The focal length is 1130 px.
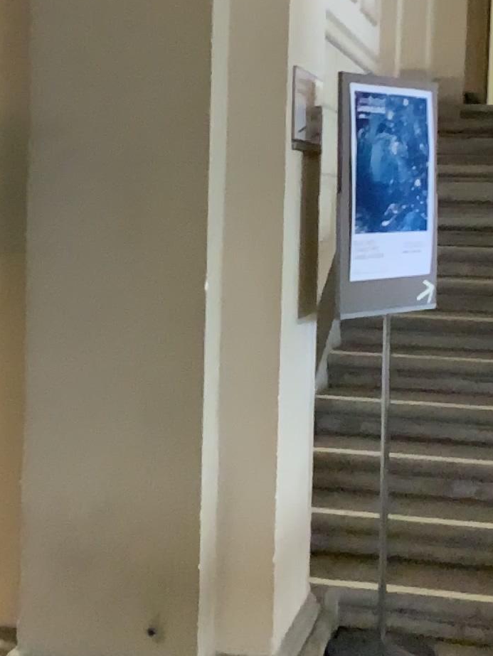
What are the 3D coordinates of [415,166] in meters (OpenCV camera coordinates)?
(0.54, -0.52, 3.61)

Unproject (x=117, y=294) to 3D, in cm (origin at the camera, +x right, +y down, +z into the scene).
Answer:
(-36, -9, 316)

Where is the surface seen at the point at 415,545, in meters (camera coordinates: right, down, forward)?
(0.59, 0.76, 4.06)

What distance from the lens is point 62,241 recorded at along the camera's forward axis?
3179 mm

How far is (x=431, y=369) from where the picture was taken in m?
4.90

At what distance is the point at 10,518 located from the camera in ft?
11.3

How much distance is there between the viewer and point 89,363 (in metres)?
3.20

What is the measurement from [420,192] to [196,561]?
135 centimetres

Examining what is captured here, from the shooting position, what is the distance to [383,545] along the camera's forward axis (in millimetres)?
4066

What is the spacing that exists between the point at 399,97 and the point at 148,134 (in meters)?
0.90

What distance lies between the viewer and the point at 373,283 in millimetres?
3475

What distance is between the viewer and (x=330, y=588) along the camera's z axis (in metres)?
3.97

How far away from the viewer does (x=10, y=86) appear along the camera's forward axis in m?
3.21

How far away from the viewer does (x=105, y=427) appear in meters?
3.21
